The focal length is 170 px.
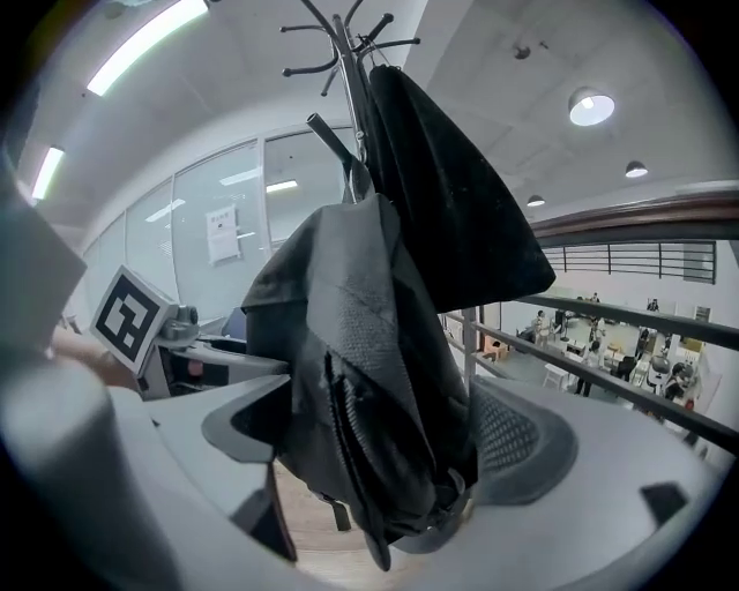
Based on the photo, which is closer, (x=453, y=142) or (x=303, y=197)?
(x=453, y=142)

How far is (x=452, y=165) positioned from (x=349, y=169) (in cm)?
10.5

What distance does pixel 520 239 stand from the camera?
0.345 ft

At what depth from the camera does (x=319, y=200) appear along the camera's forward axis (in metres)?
2.88

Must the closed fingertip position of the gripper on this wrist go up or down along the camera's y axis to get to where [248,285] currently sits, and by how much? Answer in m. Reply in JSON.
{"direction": "up", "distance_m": 0.112}

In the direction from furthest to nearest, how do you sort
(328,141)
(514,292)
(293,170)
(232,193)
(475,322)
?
(293,170)
(232,193)
(475,322)
(328,141)
(514,292)

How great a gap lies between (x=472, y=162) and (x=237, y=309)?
159.6cm

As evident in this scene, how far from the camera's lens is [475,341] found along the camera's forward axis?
82.2 cm

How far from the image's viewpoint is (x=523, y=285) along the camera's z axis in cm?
10.6

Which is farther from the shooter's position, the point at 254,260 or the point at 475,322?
the point at 254,260

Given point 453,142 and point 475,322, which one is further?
point 475,322

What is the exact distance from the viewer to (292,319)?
134 mm

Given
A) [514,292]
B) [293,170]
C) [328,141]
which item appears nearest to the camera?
[514,292]

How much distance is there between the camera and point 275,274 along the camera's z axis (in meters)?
0.13

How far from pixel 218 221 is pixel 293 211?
1.99 m

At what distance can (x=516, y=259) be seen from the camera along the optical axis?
107 mm

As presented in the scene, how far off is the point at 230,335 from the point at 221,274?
56.5 centimetres

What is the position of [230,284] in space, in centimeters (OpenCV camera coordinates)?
(-124.5, -7.1, 125.6)

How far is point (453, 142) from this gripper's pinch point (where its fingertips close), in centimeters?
19.4

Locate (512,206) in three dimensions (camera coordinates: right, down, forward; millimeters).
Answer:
(105, -66, 105)

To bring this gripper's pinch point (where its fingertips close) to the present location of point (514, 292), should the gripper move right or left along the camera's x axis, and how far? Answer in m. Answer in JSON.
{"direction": "right", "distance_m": 0.110}

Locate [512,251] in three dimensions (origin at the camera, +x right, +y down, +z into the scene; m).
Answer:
(0.102, -0.031, 0.108)

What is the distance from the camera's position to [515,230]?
106 millimetres

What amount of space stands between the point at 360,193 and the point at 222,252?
1.70 m

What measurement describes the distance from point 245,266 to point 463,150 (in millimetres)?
1645

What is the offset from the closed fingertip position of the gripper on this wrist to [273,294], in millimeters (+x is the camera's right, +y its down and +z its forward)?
(-79, -51, 28)

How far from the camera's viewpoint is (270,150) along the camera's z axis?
2.44m
